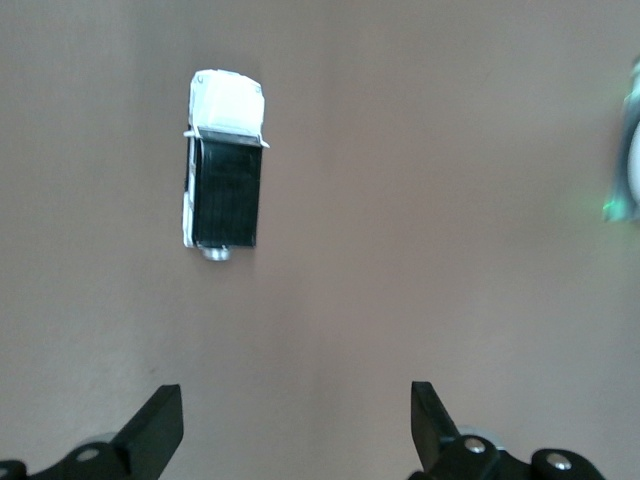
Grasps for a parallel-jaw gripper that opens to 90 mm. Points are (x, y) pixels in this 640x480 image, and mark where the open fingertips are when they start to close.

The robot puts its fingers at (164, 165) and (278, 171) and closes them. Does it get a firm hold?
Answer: Yes

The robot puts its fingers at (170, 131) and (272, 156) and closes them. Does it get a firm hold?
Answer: Yes

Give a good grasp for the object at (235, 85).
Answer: [[173, 155], [271, 165]]

